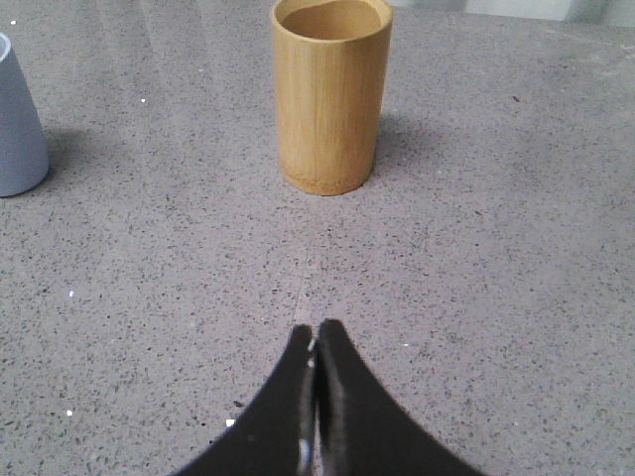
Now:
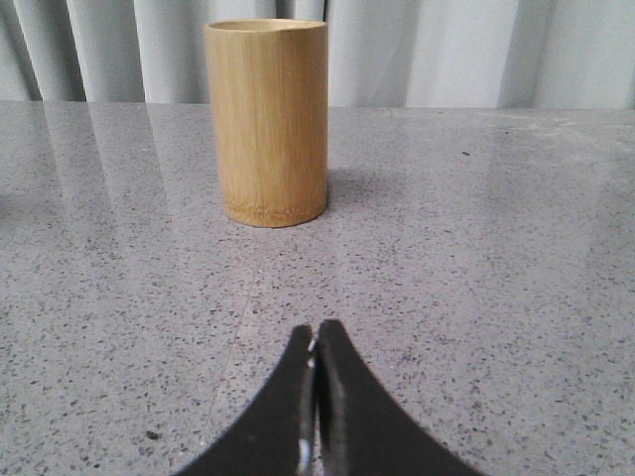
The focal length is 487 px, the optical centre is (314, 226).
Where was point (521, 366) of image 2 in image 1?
[509, 369]
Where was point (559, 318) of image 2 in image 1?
[551, 325]
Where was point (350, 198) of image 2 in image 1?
[394, 160]
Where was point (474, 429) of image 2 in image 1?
[462, 423]
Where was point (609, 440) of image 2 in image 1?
[557, 442]
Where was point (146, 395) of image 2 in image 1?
[230, 368]
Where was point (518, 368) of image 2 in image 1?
[506, 371]
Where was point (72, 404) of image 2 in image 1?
[180, 371]
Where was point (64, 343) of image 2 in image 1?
[165, 313]
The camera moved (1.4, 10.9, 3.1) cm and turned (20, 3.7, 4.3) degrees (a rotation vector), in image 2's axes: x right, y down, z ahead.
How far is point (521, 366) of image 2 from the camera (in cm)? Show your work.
In image 1: (509, 369)
Lens distortion: small
Corrected for the turn = (509, 369) rotated by (-20, -3.7, -4.3) degrees = (523, 559)
Parallax in y = 559 - 366 = 193 px
Pixels from centre = 559 - 226 = 333 px
Depth = (focal length × move down - pixels from centre × move ahead) / parallax = (487 × 10.9 - 333 × 3.1) / 193 = (5308.3 - 1032.3) / 193 = 4276 / 193 = 22.2 cm
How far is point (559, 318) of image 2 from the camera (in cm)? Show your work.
In image 1: (551, 325)
Lens distortion: small
Corrected for the turn = (551, 325) rotated by (-20, -3.7, -4.3) degrees = (557, 497)
Parallax in y = 497 - 318 = 179 px
Pixels from centre = 497 - 226 = 271 px
Depth = (focal length × move down - pixels from centre × move ahead) / parallax = (487 × 10.9 - 271 × 3.1) / 179 = (5308.3 - 840.1) / 179 = 4468.2 / 179 = 25.0 cm
